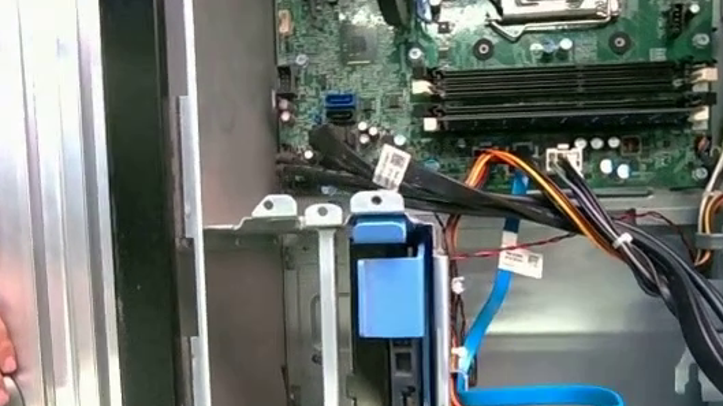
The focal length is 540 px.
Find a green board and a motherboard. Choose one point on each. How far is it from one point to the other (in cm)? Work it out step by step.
Green board: at (336, 41), depth ~ 31.0 cm
Motherboard: at (548, 52), depth ~ 29.9 cm
Offset across the image ~ 11.9 cm
Depth offset = 31.0 - 29.9 = 1.1 cm
Straight-line distance = sqrt(offset across the image**2 + depth offset**2) = sqrt(11.9**2 + 1.1**2) = 12.0 cm
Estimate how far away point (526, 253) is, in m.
0.272
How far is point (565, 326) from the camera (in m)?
0.330
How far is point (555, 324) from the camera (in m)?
0.330
